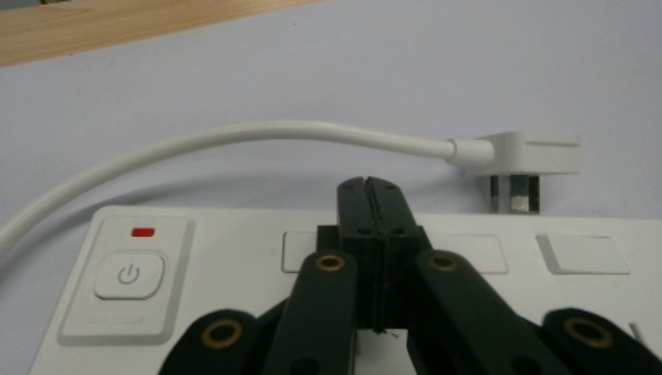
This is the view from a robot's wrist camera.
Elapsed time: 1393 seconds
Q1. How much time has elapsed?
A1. 1393 seconds

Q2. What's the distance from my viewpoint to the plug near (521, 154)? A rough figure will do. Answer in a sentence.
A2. The plug near (521, 154) has a depth from the camera of 130 mm.

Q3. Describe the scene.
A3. A black gripper reaches over a white power strip lying on a pale surface. A white plug with a curved white cable sits at the strip's far edge, and a switch with a small red indicator is on the left. A strip of light wood shows in the top left corner.

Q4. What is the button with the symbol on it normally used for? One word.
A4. Switching

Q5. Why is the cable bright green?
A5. It isn't green; it's white.

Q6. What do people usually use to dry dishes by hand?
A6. A dish towel

